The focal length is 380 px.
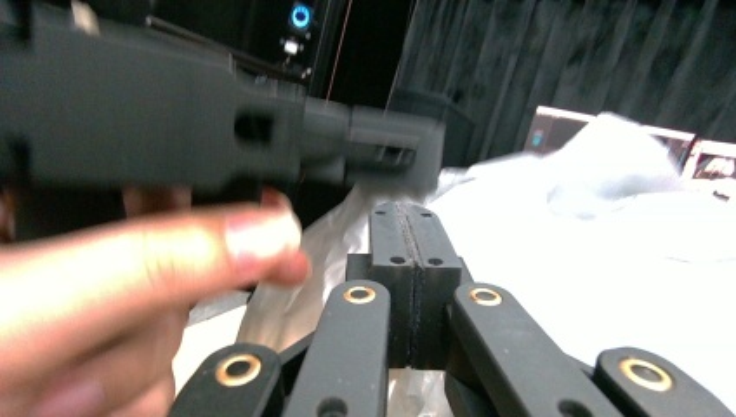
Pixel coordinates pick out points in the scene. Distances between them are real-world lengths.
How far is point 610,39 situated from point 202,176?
222.7cm

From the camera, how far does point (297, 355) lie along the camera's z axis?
8.0 cm

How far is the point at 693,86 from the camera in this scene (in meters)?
1.633

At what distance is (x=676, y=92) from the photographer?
1.662m

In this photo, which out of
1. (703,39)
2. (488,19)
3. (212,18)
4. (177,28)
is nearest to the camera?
(177,28)

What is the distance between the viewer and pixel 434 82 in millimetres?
2202

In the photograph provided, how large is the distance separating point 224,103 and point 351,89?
1432mm

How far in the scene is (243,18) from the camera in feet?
3.968

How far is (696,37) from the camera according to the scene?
1.624m

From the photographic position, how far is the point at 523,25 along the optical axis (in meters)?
1.964

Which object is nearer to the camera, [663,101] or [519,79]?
[663,101]

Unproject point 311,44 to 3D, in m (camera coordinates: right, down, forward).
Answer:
(-0.200, -0.588, 1.352)

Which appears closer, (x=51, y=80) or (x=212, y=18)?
(x=51, y=80)

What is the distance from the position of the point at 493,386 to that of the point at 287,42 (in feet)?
4.624

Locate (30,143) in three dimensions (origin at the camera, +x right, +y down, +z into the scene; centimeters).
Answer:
(-4.8, -0.9, 5.4)

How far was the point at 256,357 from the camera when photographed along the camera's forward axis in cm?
7.1

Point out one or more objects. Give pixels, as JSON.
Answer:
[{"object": "bag", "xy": [591, 226]}]

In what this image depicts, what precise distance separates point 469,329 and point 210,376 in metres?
0.051
